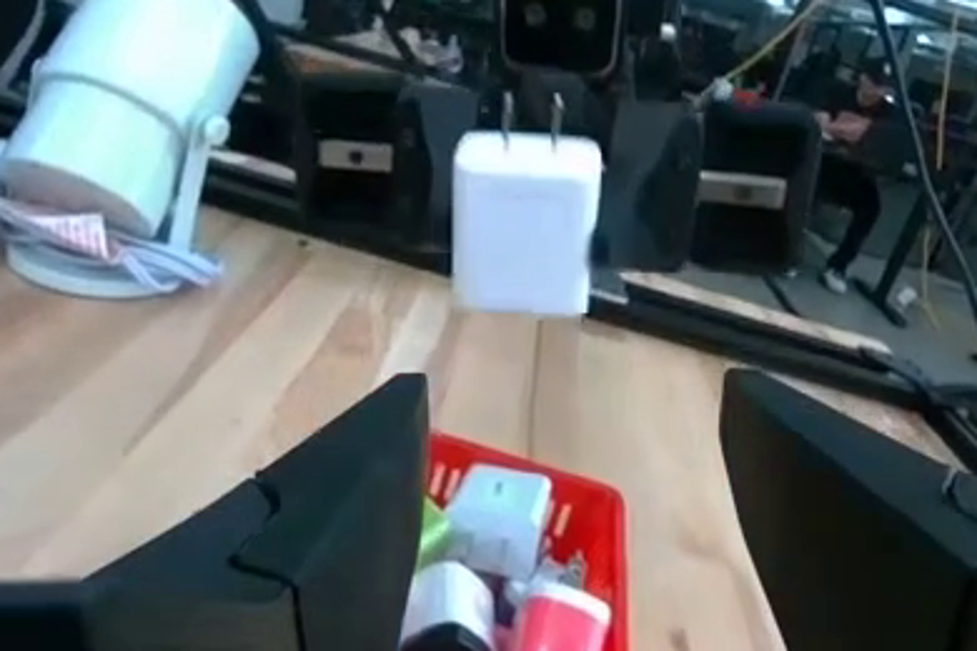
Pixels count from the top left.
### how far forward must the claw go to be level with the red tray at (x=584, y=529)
approximately 18.9 centimeters

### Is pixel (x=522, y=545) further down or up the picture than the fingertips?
down

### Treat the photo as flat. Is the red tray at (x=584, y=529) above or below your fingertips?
below

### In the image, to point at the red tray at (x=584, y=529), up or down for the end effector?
down

